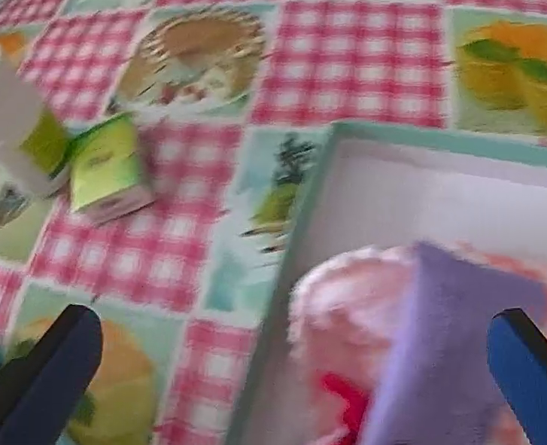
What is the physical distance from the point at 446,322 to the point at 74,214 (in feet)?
0.776

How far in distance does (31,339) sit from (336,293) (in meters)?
0.189

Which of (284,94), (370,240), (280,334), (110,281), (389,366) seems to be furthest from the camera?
(284,94)

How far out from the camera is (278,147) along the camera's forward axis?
27.6 cm

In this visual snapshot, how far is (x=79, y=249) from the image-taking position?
0.271m

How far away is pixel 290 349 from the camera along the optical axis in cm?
21.5

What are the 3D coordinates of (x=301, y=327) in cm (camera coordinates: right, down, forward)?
(1.1, 4.4, 19.0)

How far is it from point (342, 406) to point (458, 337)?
5.9 cm

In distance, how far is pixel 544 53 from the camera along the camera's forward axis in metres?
0.266

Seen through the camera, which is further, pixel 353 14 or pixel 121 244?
pixel 353 14

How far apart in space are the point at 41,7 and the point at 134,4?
0.137 metres

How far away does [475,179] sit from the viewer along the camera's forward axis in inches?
9.24

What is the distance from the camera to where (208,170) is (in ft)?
0.913

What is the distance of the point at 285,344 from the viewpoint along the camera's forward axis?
0.702 ft

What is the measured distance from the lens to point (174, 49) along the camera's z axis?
338 millimetres

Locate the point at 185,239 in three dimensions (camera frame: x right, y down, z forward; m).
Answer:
(-0.050, 0.010, 0.259)

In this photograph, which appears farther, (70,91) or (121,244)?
(70,91)

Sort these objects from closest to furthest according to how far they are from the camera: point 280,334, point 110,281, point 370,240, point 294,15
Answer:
point 280,334, point 370,240, point 110,281, point 294,15

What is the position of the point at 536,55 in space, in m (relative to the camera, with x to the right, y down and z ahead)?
(0.182, -0.112, 0.267)

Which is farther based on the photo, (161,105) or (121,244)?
(161,105)

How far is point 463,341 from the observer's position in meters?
0.150

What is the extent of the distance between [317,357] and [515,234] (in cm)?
12.1

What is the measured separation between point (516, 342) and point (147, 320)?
19.5 centimetres
